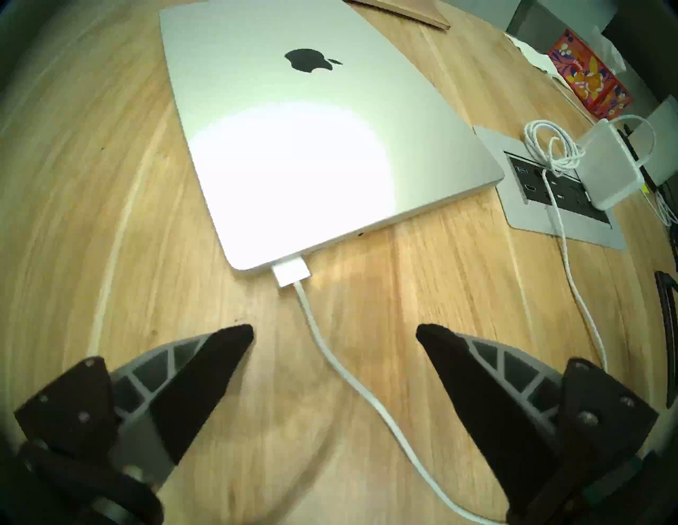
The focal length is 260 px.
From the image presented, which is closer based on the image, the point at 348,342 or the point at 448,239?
the point at 348,342

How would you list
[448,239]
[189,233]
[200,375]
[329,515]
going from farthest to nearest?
[448,239]
[189,233]
[329,515]
[200,375]

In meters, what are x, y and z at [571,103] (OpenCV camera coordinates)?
(0.486, -0.334, 0.413)

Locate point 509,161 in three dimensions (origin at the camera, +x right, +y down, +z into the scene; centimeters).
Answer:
(17.4, -10.4, 23.9)

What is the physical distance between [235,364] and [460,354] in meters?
0.083

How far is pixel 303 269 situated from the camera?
0.135 m

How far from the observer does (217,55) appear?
0.174m

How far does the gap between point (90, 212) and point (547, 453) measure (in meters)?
0.220

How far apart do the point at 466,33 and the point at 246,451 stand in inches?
24.93

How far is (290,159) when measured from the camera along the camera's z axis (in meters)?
0.153

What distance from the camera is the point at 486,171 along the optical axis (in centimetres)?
19.5

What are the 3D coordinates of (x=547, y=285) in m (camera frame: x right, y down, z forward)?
(0.172, 0.018, 0.192)

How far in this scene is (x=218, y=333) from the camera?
0.094 m

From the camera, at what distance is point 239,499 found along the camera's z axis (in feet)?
0.322

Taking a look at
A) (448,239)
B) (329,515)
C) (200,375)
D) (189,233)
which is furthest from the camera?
(448,239)

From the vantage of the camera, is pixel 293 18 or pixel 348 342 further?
pixel 293 18

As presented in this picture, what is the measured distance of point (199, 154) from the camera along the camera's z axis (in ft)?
0.455

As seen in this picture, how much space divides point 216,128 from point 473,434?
0.195 metres

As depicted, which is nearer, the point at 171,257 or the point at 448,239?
the point at 171,257

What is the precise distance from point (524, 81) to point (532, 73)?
0.100 metres

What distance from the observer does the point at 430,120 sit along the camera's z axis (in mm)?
202

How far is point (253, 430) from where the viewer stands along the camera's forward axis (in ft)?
0.367

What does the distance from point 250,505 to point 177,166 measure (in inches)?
7.51
